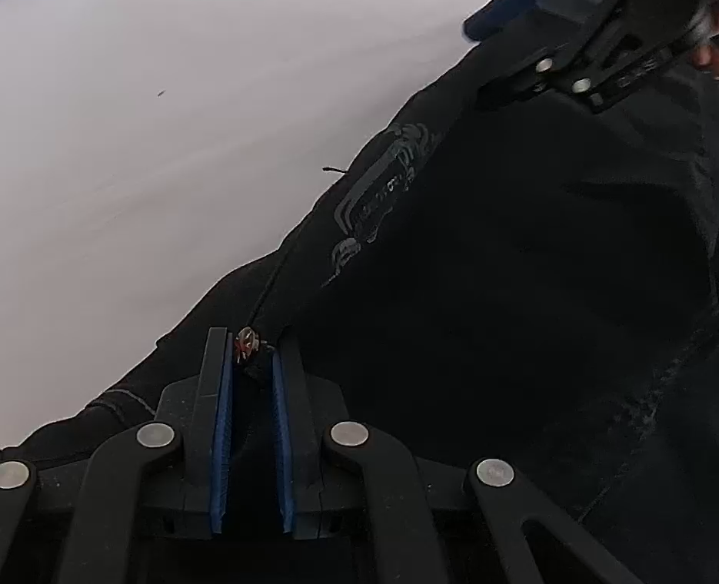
Where in the image do you see the black denim pants, and how far from the camera (in centimetres)?

(534,301), 19 centimeters

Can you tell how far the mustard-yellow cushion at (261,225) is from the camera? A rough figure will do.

I don't see a mustard-yellow cushion.

Give me the range from the camera to pixel (61,340). A rough figure will do.

22 centimeters

depth check: pixel (87,356) vs pixel (223,4), which is farther

pixel (223,4)

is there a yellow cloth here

nope

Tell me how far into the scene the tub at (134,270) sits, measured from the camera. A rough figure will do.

I'd need a view that shows the tub, and this one doesn't.

